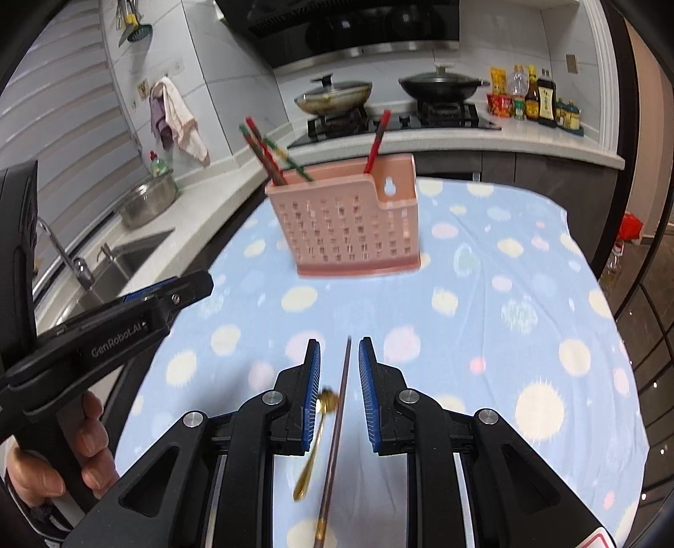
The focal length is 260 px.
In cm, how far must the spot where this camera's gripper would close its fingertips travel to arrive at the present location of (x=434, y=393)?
15.1

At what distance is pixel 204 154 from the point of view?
776 millimetres

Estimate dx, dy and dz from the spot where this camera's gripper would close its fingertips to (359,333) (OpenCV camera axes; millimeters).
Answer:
(23, 21, 170)

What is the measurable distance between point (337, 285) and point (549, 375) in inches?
11.69

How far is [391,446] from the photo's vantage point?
0.064 metres

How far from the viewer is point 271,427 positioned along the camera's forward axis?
2.69 inches

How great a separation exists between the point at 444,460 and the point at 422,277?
306mm

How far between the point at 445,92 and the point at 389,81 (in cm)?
42.5

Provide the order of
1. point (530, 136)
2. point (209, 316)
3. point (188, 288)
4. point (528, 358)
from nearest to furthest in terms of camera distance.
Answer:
point (188, 288) → point (528, 358) → point (209, 316) → point (530, 136)

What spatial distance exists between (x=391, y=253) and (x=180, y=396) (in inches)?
13.64

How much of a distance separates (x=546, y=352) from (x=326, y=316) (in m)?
0.275

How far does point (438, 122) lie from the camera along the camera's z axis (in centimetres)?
74.7

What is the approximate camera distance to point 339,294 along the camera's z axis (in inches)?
13.83

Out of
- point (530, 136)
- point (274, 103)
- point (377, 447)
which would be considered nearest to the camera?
point (377, 447)

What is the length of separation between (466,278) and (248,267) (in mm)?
351

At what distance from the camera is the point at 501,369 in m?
0.222

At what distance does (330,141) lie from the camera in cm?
78.3

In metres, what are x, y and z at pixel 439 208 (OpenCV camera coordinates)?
(0.191, -0.142, 0.453)

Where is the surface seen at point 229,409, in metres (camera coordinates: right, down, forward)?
(-0.126, 0.145, 0.257)

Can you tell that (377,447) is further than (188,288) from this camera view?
No

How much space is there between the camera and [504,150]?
0.592m

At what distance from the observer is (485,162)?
648 mm

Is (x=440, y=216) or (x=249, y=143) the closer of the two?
(x=249, y=143)

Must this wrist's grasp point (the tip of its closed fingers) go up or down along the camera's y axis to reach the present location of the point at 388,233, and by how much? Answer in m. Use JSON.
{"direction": "up", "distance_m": 0.099}

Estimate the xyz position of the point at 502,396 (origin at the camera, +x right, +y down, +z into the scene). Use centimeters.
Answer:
(16.0, 11.1, 20.2)

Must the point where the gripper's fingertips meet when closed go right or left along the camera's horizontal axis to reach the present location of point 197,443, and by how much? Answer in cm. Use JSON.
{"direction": "left", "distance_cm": 4.0}

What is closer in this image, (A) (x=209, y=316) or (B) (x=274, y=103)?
(A) (x=209, y=316)
